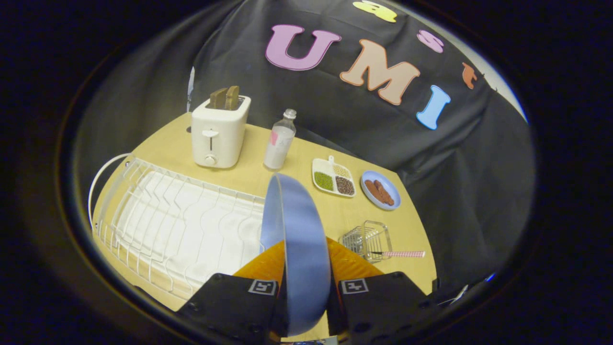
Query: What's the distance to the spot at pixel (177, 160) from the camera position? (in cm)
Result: 31.4 cm
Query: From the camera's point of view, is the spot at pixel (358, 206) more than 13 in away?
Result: yes
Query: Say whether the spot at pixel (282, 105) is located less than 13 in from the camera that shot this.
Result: no
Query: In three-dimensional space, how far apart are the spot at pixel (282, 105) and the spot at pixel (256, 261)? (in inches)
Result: 30.4 in
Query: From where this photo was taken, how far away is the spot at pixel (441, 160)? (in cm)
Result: 77.3 cm
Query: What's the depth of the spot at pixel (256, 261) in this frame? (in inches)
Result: 3.7 in
